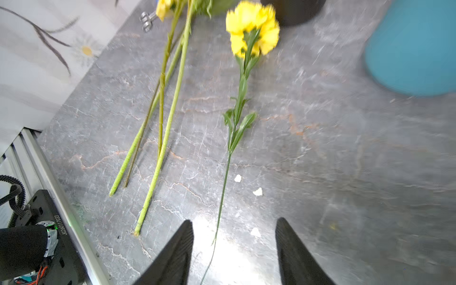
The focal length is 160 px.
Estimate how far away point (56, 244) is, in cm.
25.7
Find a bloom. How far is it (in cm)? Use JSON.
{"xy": [250, 16], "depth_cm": 19.3}
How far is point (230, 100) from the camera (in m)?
0.249
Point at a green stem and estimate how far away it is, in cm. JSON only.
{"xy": [190, 10], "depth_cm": 29.8}
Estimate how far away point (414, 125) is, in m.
0.169
